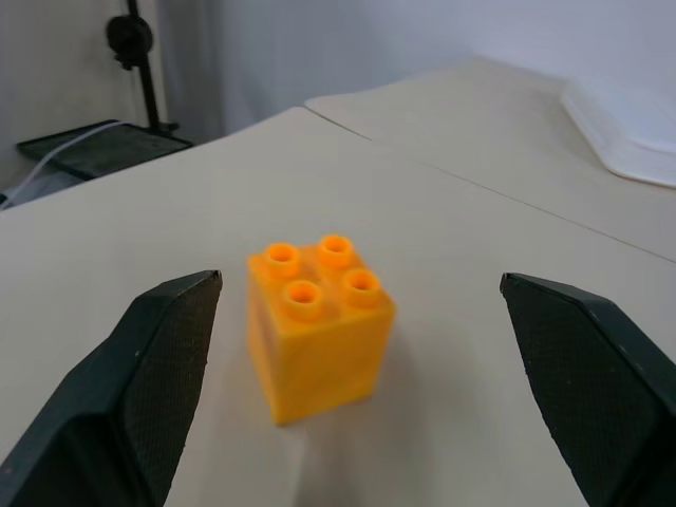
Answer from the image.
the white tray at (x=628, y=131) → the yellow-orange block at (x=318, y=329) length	13.0 inches
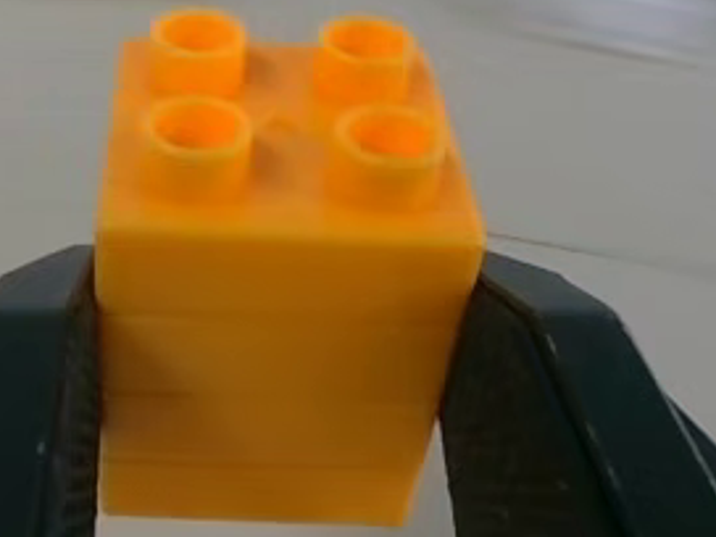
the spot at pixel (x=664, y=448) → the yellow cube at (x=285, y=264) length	1.2 inches
